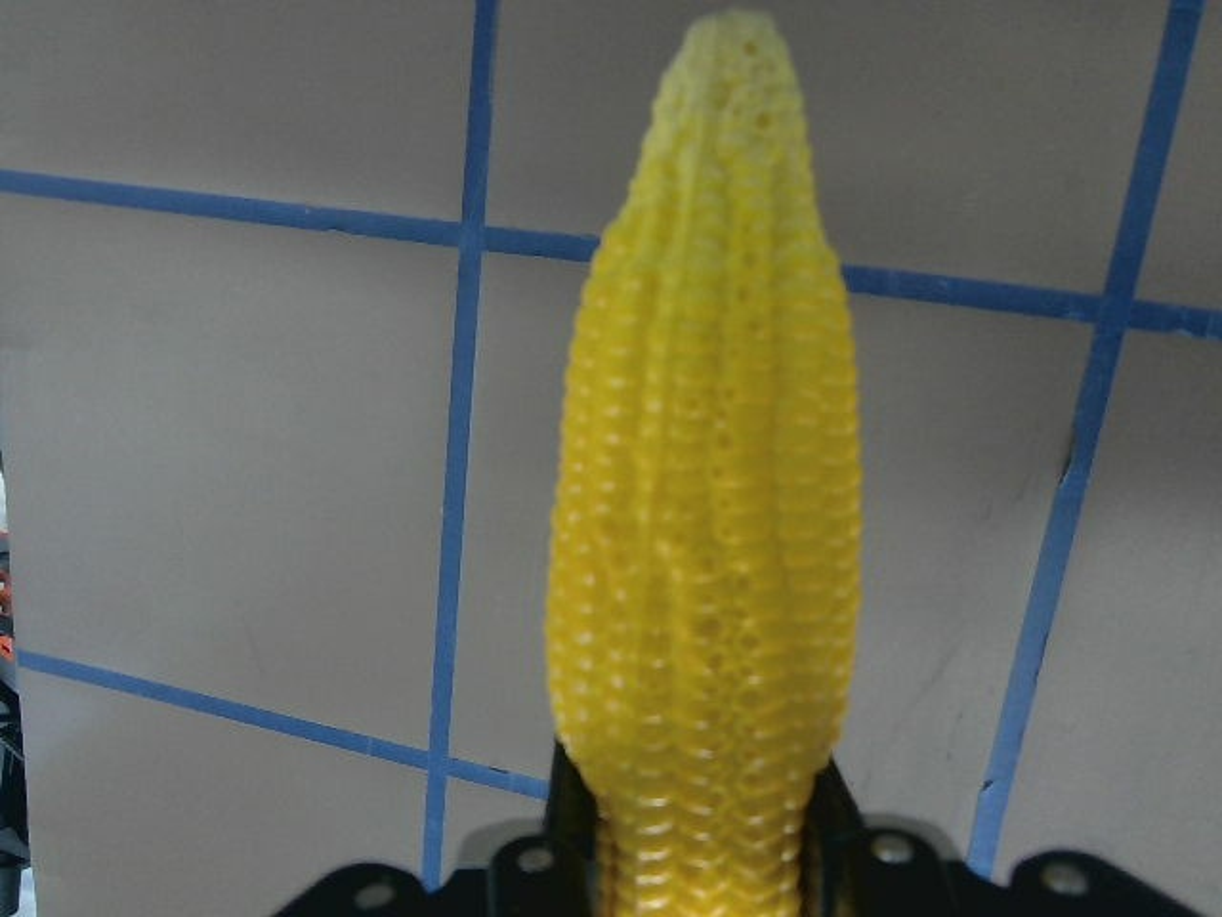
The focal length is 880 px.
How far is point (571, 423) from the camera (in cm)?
12.3
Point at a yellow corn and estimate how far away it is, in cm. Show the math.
Position in the image: (701, 587)
Endpoints: (562, 464), (858, 464)
Apparent span = 858 - 562 = 296 px
Real span ~ 4.0 cm
Depth = focal length * real span / apparent span = 880 * 4.0 / 296 = 11.9 cm
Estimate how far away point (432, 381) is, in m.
0.37
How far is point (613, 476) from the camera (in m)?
0.12
